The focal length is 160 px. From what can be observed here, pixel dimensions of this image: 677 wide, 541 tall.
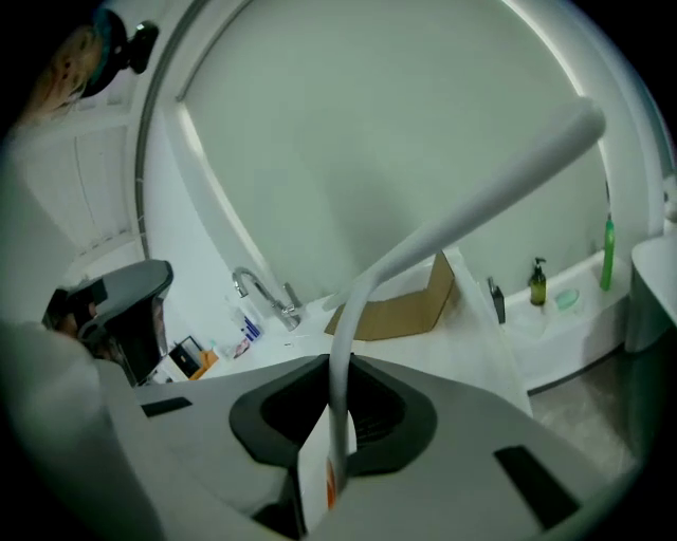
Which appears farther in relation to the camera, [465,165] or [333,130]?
[333,130]

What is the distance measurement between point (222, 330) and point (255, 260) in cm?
48.1

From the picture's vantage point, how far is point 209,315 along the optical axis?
0.860m

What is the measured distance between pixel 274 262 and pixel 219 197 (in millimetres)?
486

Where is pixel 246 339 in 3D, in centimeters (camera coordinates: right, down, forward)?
(-45.7, 34.1, 69.7)

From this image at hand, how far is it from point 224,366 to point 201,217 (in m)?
0.726

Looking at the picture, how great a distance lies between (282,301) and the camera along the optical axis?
32.71 inches

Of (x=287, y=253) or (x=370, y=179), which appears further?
(x=287, y=253)

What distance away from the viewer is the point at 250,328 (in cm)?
65.3

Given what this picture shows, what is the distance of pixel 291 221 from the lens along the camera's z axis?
0.632 meters

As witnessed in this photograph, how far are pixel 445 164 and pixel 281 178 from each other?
1.871 feet

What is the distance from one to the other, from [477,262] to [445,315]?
13.16 inches

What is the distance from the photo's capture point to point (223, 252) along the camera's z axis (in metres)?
0.662

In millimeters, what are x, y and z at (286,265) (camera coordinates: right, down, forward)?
(-256, -27, 754)

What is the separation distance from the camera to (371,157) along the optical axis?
0.424 metres

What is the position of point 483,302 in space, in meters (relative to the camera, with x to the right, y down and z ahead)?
(0.251, 0.054, 0.218)

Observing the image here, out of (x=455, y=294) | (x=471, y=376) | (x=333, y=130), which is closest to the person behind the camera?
(x=471, y=376)

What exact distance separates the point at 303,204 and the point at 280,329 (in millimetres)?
501

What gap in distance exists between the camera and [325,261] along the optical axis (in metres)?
0.656

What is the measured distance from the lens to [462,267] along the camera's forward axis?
30.8 centimetres

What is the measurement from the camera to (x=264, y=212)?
0.662m

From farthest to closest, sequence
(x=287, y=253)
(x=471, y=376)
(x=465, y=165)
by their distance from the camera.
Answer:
(x=287, y=253)
(x=465, y=165)
(x=471, y=376)
